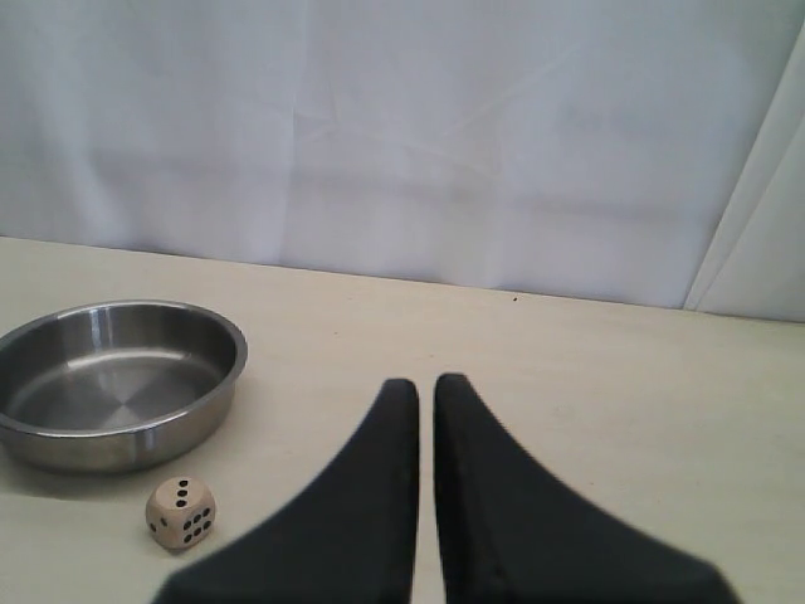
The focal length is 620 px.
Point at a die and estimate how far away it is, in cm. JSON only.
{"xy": [181, 514], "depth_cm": 34.6}
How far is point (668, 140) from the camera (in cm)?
63.5
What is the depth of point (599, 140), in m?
0.638
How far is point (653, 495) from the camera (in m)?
0.430
